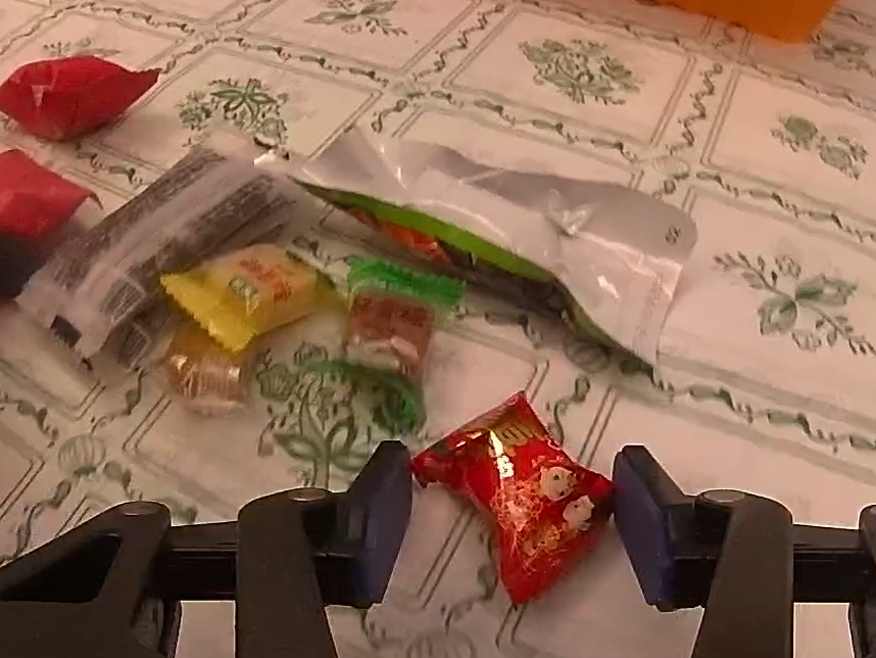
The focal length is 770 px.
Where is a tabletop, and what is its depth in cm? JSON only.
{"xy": [823, 146], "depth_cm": 27.3}
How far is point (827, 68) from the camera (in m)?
0.316
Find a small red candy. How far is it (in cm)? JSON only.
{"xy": [526, 508], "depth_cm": 14.7}
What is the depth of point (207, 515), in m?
0.159
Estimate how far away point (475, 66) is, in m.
0.291
